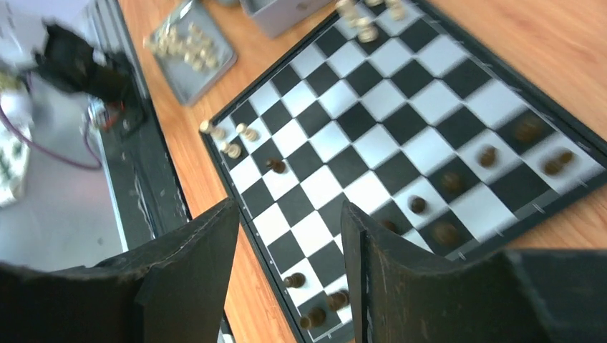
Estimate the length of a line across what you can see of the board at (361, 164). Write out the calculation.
Real span ≈ 31.4 cm
Edge pixels: (247, 234), (514, 71)
Apparent span = sqrt((514 - 247)^2 + (234 - 71)^2) = 313 px
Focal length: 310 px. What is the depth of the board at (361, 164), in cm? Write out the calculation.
Depth = focal length * real span / apparent span = 310 * 31.4 / 313 = 31.1 cm
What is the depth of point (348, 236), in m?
0.12
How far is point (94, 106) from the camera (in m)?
0.58
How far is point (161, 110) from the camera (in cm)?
50.8
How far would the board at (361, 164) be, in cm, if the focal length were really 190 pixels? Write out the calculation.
Depth = focal length * real span / apparent span = 190 * 31.4 / 313 = 19.1 cm
